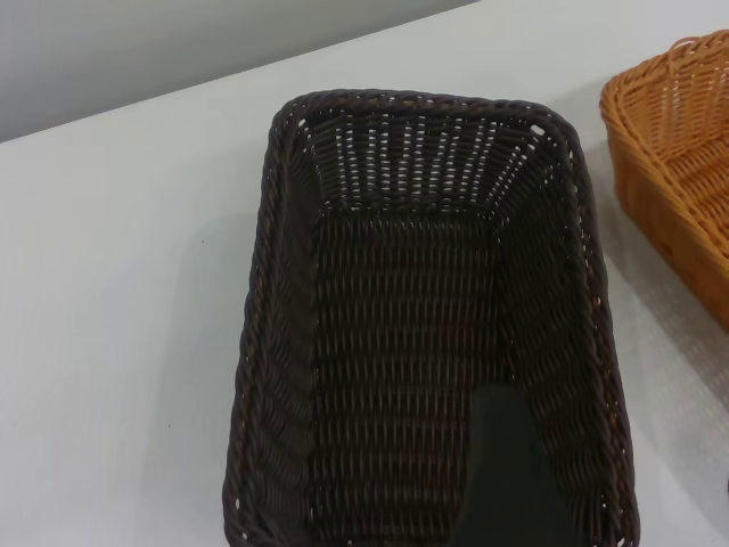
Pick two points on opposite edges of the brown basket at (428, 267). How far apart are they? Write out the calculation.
Real span ≈ 21.0 cm
Edges: (245, 319), (609, 319)
Span in the image = 609 - 245 = 364 px
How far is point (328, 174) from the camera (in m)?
0.52
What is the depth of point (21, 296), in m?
0.52
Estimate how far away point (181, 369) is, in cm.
49.4
